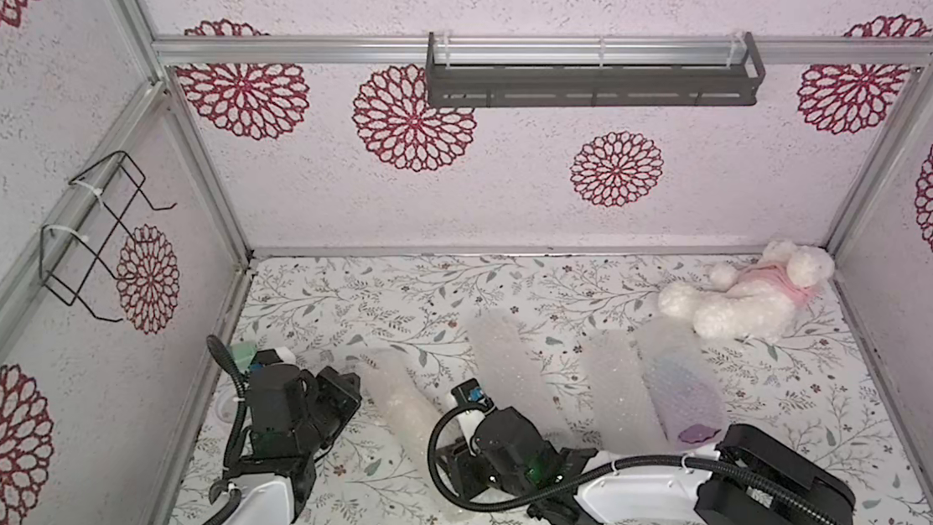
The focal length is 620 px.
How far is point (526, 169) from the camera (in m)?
1.15
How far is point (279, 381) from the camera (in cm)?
69.3
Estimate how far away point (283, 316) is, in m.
1.14
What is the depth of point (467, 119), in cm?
106.5
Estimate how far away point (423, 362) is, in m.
1.07
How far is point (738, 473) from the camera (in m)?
0.55
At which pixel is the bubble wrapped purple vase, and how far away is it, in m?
(685, 389), 0.930 m
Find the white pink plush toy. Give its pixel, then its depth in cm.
(748, 304), 101.0 cm
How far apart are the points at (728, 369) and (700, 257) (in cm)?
26.6
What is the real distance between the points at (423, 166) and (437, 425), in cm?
55.5
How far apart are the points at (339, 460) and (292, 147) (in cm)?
54.7
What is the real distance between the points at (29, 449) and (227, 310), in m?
0.51
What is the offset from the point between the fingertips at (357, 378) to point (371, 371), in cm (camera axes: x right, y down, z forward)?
0.0, -0.1, 9.4
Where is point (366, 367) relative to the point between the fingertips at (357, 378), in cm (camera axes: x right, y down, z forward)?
-0.9, -0.7, 9.9
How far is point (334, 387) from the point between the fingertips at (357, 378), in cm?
11.2
